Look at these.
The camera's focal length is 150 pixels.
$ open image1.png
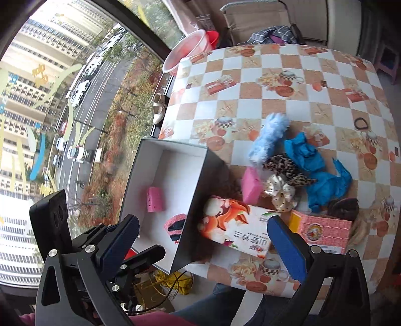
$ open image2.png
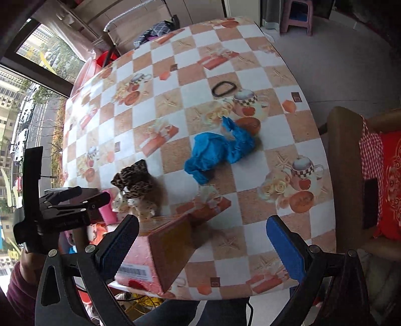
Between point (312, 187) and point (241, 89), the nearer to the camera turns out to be point (312, 187).
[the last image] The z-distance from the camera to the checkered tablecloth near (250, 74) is 11 inches.
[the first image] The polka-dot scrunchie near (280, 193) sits 11 inches from the camera.
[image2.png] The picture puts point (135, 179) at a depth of 11 inches.
